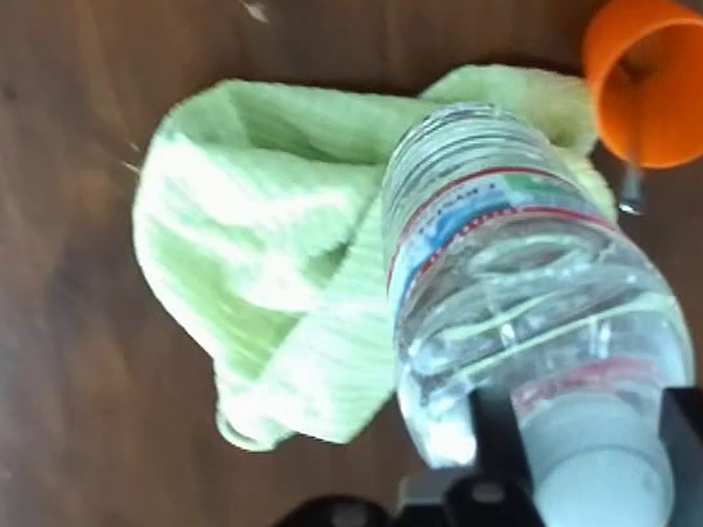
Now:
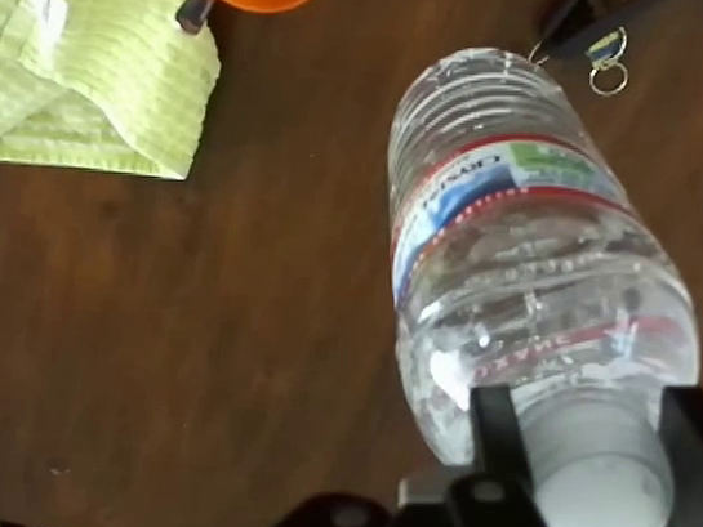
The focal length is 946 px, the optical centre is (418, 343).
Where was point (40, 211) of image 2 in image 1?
hidden
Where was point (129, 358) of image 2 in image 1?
hidden
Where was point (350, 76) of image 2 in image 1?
out of view
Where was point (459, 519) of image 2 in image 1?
on the gripper
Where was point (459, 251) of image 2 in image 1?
moved
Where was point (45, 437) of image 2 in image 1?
out of view
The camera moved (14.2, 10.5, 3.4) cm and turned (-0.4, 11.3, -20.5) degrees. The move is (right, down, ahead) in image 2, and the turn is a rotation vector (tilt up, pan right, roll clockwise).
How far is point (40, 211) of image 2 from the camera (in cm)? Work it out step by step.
In image 1: hidden, so can't triangulate
Depth by eye ≈ 61.7 cm
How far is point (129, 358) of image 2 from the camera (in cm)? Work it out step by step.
In image 1: hidden, so can't triangulate
Depth by eye ≈ 69.2 cm
